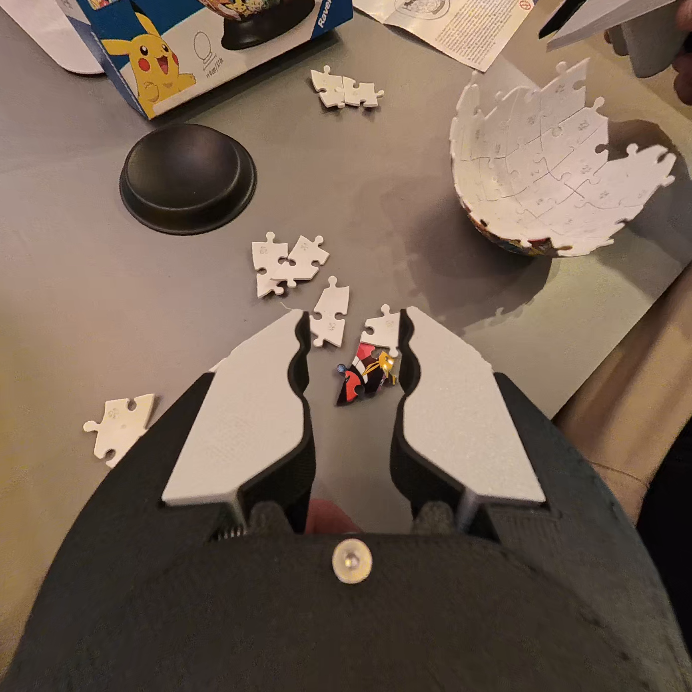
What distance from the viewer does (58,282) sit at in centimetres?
20.1

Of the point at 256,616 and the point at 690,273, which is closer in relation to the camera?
the point at 256,616

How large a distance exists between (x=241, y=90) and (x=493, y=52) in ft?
0.741

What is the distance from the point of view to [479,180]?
0.209 metres

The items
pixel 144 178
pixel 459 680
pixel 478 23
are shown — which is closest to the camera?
pixel 459 680

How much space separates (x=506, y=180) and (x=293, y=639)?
259 millimetres

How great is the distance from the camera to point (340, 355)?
197mm

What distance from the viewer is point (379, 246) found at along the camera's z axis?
0.219 metres

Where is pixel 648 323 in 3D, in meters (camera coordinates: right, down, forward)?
(0.214, -0.017, 0.221)

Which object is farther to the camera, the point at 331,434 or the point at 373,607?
the point at 331,434

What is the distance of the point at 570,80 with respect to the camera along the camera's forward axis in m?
0.193

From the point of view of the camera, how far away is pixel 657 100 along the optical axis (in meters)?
0.271

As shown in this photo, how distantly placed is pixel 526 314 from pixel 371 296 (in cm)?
10.3

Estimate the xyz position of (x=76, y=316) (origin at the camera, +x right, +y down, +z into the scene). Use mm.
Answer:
(-160, -18, 196)

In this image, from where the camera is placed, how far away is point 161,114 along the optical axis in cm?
24.1

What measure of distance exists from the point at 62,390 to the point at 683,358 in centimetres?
37.9

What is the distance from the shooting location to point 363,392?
187mm

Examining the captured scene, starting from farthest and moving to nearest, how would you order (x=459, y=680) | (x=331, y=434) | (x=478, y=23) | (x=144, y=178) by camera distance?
(x=478, y=23), (x=144, y=178), (x=331, y=434), (x=459, y=680)

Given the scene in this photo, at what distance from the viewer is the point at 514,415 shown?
77 mm

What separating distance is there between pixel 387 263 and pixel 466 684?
0.662 feet

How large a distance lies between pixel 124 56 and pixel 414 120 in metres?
0.198

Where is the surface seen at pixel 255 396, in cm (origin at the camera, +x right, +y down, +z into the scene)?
(-2.3, 1.3, 8.4)

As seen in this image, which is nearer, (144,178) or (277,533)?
(277,533)
